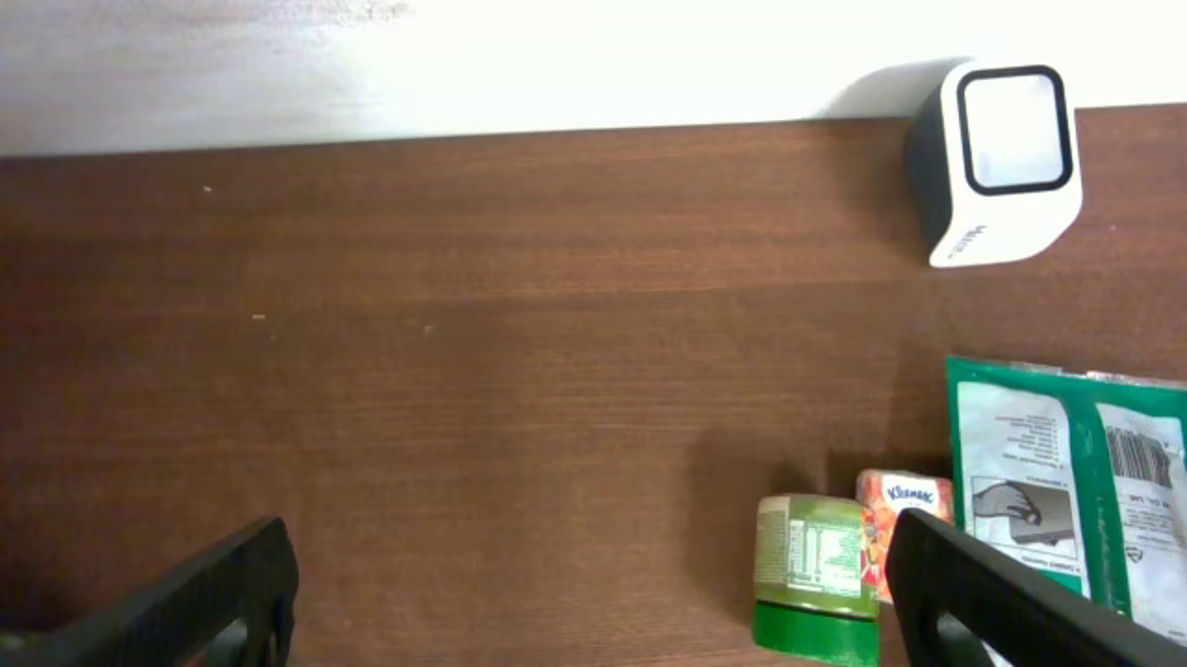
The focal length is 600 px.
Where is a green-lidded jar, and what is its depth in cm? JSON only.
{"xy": [813, 582], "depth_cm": 31.8}
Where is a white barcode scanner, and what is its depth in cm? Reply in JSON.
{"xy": [991, 156], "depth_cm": 39.9}
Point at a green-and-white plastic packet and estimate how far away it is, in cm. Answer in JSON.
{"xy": [1069, 462], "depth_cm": 35.4}
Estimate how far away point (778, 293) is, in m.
0.45
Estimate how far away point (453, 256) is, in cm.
46.0
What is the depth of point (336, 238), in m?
0.47
